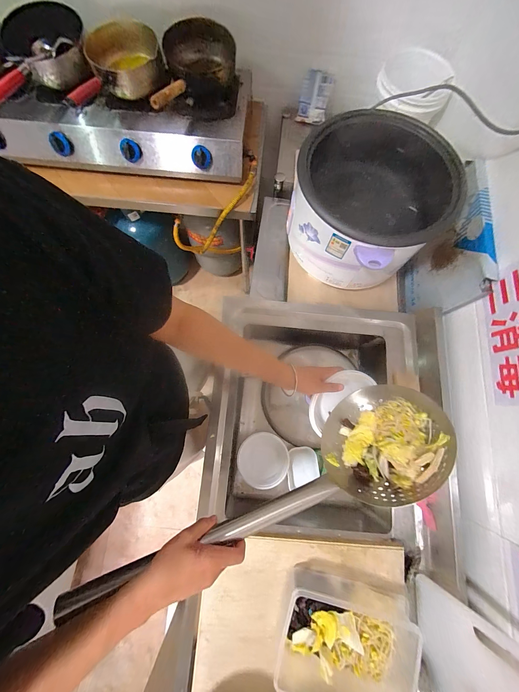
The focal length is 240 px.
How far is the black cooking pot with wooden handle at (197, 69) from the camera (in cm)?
70.4
